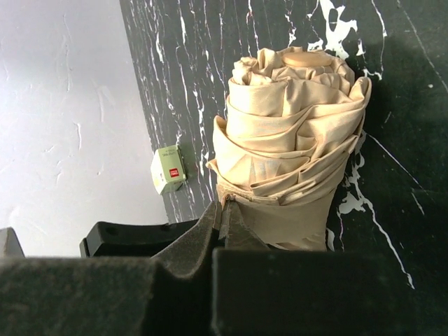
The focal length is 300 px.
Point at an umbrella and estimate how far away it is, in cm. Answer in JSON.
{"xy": [286, 136], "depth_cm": 12.6}
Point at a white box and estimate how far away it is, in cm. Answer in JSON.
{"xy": [169, 176], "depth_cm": 45.4}
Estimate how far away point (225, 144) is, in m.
0.138
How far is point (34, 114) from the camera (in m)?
0.641
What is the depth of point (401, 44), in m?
0.116
